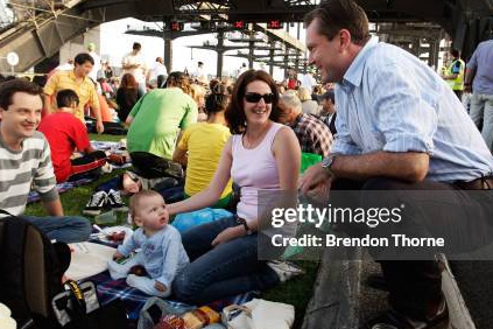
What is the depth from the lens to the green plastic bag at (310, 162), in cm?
441.8
